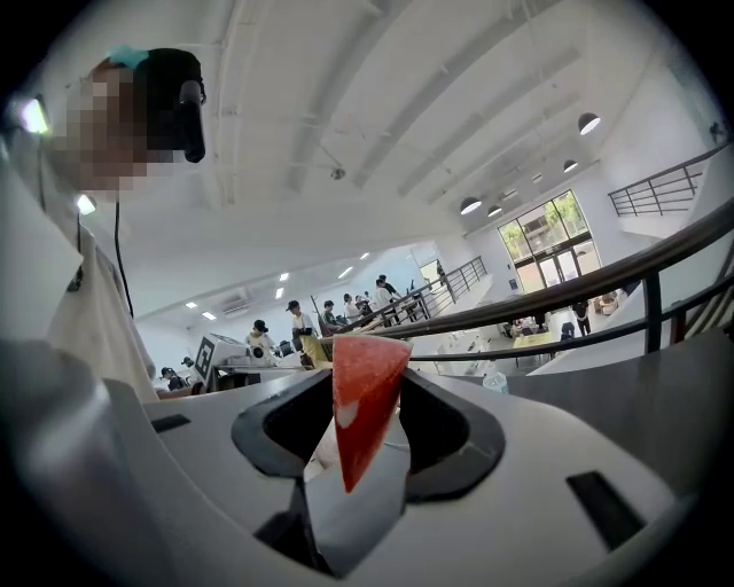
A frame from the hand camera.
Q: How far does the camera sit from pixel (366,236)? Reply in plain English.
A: Pixel (366,236) sits 3.44 m from the camera.
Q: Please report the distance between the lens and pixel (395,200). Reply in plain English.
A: The picture puts pixel (395,200) at a depth of 4.23 m.
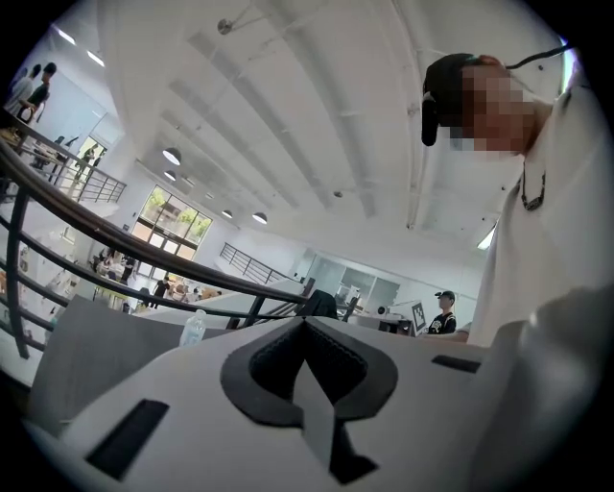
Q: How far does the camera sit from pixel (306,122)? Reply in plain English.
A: Pixel (306,122) sits 2.29 m from the camera.
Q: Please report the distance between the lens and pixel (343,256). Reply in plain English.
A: The picture puts pixel (343,256) at a depth of 3.97 m.
